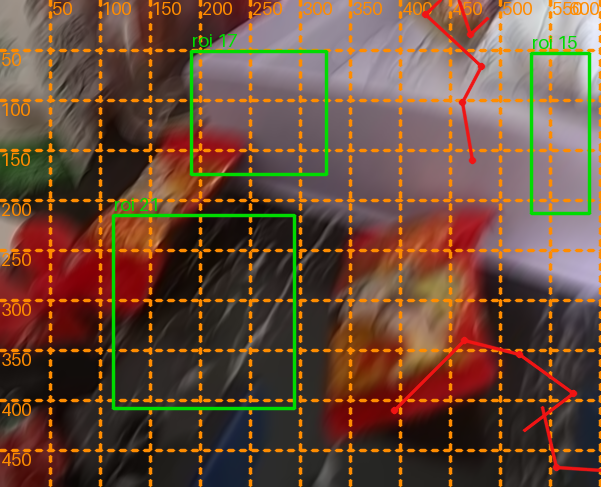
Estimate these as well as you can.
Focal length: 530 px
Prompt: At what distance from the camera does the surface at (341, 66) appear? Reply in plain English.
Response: From the look of it, the surface at (341, 66) is 288 millimeters from the camera.

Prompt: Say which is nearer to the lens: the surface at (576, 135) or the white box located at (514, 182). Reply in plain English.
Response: Depth-wise, of the surface at (576, 135) and the white box located at (514, 182), the nearer is the surface at (576, 135).

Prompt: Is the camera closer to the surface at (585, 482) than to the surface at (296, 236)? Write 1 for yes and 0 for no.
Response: 1

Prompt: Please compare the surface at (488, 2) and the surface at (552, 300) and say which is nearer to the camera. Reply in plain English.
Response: Comparing the surface at (488, 2) with the surface at (552, 300), the nearer to the camera is the surface at (552, 300).

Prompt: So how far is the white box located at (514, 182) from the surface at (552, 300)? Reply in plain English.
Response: The surface at (552, 300) lies at a distance from the white box located at (514, 182) of about 44 millimeters.

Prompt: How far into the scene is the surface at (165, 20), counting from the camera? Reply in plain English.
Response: The camera is separated from the surface at (165, 20) by 233 millimeters.

